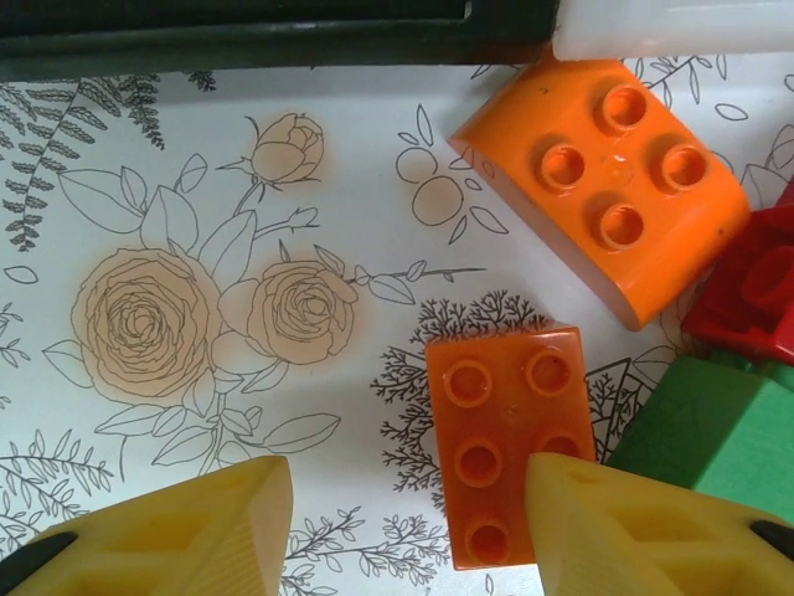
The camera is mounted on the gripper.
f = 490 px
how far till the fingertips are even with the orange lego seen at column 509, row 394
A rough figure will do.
1 cm
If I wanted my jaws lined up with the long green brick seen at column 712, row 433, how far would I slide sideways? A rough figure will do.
Right 6 cm
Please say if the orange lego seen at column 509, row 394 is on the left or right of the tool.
Right
